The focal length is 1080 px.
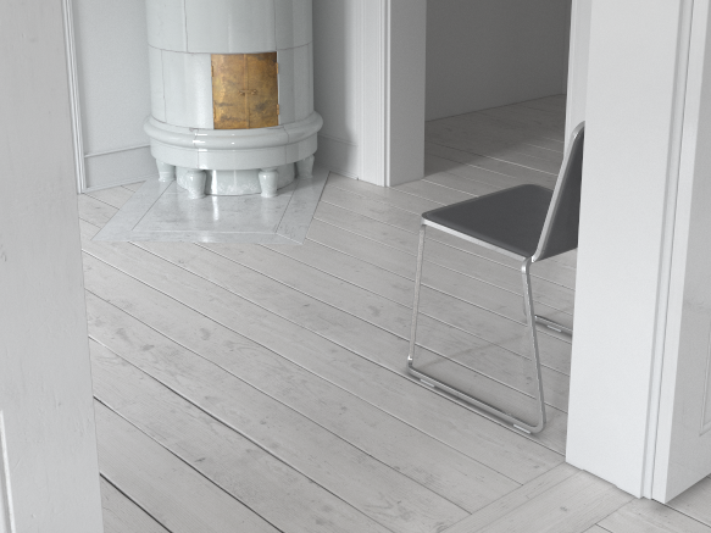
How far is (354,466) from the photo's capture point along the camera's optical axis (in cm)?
261

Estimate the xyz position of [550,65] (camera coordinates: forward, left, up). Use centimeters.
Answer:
(658, -121, 124)

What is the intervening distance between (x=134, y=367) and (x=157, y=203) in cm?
156

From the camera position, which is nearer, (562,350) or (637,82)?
(637,82)

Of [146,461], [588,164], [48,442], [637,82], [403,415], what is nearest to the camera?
[48,442]

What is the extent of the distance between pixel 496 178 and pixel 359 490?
2.64 meters

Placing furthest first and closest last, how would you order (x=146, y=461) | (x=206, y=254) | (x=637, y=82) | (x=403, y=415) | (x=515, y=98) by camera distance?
(x=515, y=98)
(x=206, y=254)
(x=403, y=415)
(x=146, y=461)
(x=637, y=82)

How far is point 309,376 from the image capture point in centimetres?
306

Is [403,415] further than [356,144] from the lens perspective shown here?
No

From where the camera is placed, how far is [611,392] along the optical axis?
2.45 m

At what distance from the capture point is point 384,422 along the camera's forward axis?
2.80 meters

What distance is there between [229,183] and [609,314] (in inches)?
100

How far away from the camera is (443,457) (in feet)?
8.65

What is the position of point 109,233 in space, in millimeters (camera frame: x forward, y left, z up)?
(4210, 943, 129)

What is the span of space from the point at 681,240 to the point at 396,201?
245cm

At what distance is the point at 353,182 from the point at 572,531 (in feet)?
8.94

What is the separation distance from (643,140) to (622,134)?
5 centimetres

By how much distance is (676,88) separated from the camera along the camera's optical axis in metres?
2.13

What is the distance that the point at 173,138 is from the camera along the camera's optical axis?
450 cm

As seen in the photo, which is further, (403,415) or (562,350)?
(562,350)

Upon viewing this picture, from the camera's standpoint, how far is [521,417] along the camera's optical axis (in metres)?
2.82

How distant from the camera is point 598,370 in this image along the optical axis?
246 cm

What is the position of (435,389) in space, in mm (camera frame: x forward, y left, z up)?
(2969, -221, -334)
